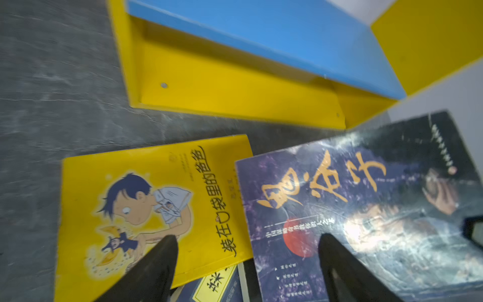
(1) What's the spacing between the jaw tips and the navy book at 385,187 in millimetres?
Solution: Right now, the navy book at 385,187 is 146 millimeters from the gripper tips.
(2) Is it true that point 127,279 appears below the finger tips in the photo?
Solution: Yes.
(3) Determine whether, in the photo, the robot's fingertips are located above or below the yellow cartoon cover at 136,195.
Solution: In the photo, the robot's fingertips are below the yellow cartoon cover at 136,195.
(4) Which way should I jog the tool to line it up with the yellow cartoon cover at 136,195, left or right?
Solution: Aligning the TCP with the yellow cartoon cover requires a shift to the left.
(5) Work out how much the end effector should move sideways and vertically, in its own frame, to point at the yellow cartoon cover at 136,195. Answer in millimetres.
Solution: The sideways and vertical offset from the gripper's axis to the yellow cartoon cover at 136,195 is 119 millimeters left and 41 millimeters down.
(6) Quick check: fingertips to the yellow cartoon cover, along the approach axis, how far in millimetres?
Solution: The approach depth from the fingertips to the yellow cartoon cover is about 87 millimeters.
